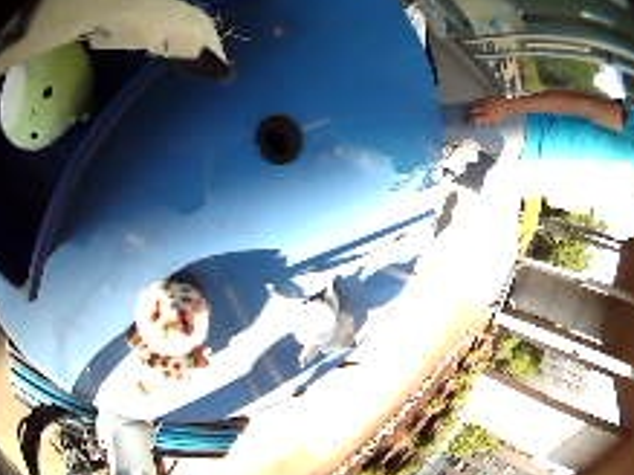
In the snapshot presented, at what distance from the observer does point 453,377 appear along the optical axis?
416.5 cm

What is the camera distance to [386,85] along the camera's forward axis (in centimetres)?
38.7

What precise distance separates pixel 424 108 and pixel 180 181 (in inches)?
22.20

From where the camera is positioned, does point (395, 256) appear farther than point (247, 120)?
Yes

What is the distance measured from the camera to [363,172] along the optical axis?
15.96 inches

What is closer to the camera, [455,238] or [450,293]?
[455,238]

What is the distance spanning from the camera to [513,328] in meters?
5.299

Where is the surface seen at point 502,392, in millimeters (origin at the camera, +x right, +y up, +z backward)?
(5178, -4312, -3862)

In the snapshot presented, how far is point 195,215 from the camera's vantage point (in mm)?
258

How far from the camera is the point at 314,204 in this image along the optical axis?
35.9 centimetres

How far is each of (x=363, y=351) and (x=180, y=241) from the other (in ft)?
6.887

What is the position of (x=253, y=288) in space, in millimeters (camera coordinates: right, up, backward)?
(-100, -78, -329)

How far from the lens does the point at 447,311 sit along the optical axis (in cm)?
304.2

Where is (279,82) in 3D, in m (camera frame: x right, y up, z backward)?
(-0.056, 0.223, -0.273)

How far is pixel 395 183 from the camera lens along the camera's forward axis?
0.470 metres

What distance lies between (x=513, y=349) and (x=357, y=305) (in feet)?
26.914

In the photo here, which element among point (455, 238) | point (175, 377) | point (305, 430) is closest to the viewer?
point (175, 377)

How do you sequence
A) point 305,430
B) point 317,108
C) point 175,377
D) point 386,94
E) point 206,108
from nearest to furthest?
point 175,377
point 206,108
point 317,108
point 386,94
point 305,430

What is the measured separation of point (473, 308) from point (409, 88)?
16.627 feet

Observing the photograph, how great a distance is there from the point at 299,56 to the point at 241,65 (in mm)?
95

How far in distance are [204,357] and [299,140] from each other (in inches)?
13.39

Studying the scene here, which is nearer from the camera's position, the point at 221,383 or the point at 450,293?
the point at 221,383

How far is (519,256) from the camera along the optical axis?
576.0 centimetres
